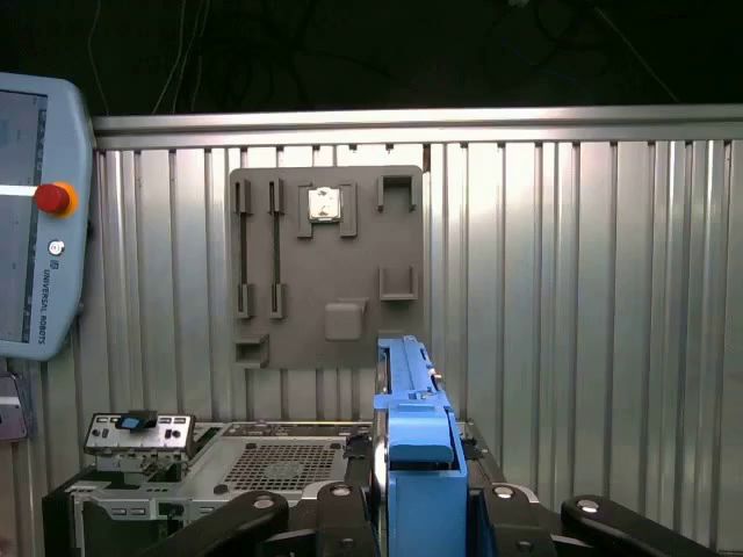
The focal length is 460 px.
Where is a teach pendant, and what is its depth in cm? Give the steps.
Position in the image: (34, 221)
Edges: (47, 78), (47, 359)
Apparent span = 359 - 78 = 281 px
True span ~ 29.2 cm
Distance = focal length * true span / apparent span = 460 * 29.2 / 281 = 47.8 cm
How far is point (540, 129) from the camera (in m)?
0.49
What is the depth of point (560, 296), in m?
0.50
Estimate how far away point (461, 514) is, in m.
0.12
